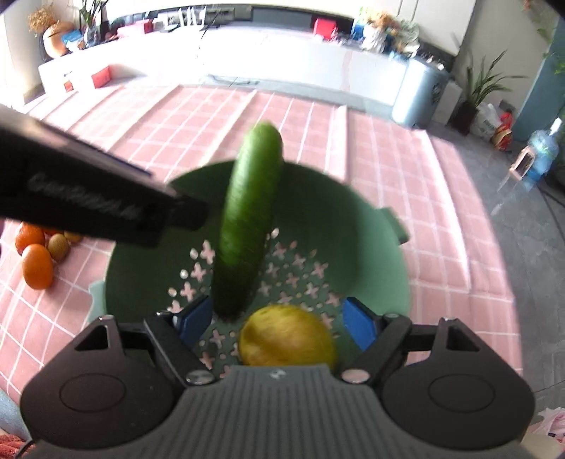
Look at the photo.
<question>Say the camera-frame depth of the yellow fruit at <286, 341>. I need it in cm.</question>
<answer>15.2 cm.</answer>
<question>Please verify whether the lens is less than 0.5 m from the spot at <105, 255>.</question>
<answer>Yes.</answer>
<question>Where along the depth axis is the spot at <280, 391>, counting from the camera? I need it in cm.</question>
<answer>5.1 cm.</answer>
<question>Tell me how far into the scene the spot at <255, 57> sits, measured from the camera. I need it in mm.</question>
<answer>1328 mm.</answer>
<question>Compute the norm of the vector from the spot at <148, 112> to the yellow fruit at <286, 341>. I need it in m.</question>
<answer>0.447 m.</answer>
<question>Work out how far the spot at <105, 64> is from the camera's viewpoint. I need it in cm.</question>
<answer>133.4 cm.</answer>
